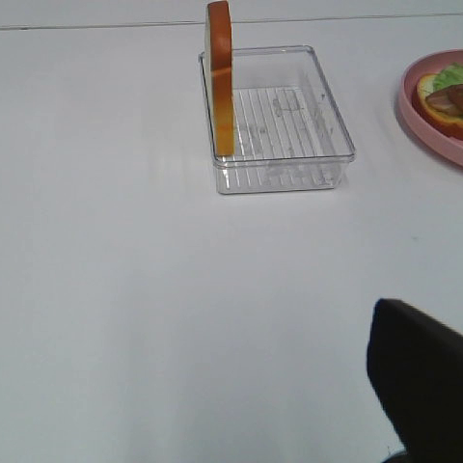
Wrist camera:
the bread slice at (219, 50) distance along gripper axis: 0.356 metres
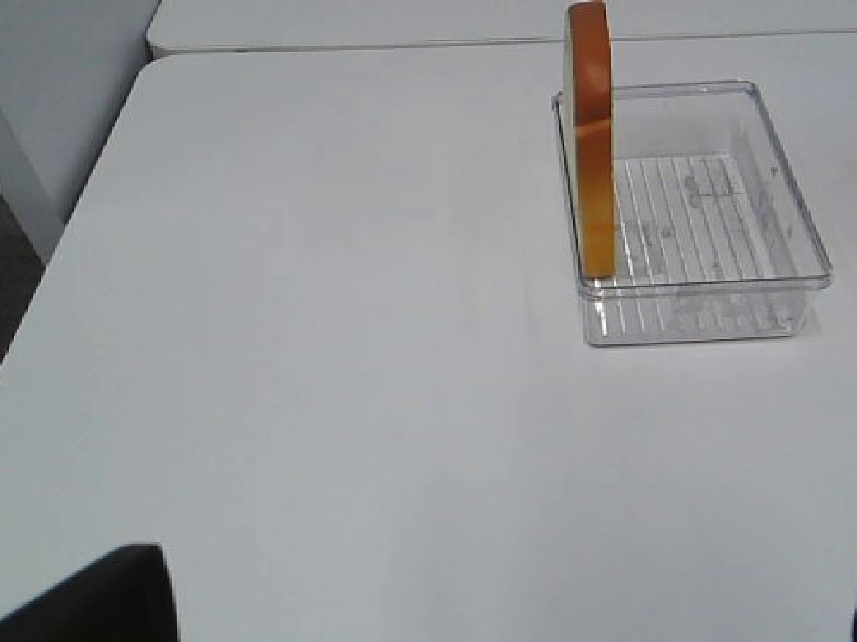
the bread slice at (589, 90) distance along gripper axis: 0.356 metres
